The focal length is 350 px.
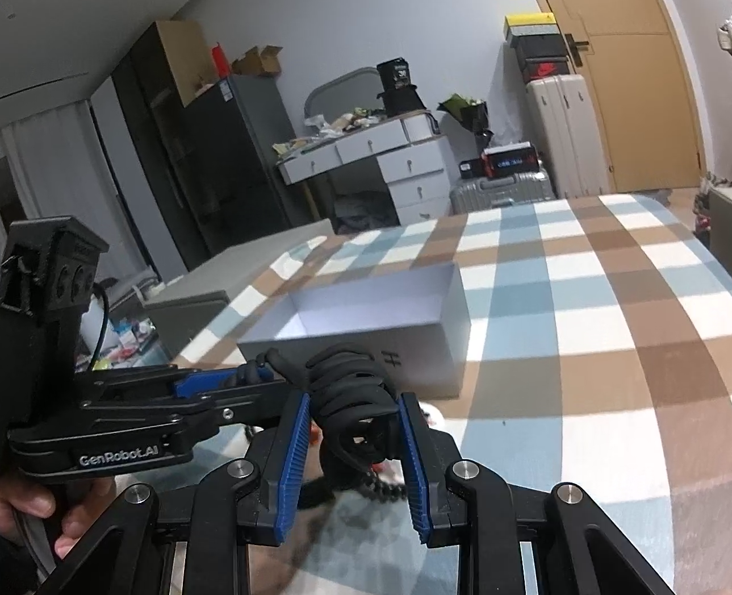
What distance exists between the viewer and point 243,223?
7.484ft

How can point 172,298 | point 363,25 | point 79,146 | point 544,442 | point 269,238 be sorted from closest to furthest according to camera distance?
point 544,442 < point 172,298 < point 269,238 < point 363,25 < point 79,146

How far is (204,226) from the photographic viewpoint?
2512 mm

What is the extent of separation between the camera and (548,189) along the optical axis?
1309mm

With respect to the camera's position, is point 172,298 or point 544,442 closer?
point 544,442

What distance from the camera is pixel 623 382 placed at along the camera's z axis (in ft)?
0.602

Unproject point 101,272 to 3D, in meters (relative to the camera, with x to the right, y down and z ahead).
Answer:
(-2.470, -0.263, 2.602)

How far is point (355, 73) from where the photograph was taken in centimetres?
189.7

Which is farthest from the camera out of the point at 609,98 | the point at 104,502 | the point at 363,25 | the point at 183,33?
the point at 183,33

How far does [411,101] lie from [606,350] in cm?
177.2

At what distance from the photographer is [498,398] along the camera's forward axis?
0.222 metres

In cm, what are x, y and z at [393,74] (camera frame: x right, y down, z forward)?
(14.9, -115.5, 154.5)

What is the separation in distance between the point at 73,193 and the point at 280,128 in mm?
2157

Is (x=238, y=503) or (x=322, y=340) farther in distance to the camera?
(x=322, y=340)

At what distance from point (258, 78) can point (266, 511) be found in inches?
100.82

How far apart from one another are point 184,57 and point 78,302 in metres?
2.857

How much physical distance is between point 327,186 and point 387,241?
187.9 centimetres

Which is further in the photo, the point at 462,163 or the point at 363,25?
the point at 363,25

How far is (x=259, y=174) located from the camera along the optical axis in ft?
6.643

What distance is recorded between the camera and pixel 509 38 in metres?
1.400

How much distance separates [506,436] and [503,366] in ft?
0.229

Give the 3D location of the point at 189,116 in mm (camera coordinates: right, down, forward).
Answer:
(-1204, -1270, 1975)

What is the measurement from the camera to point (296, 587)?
0.136 m
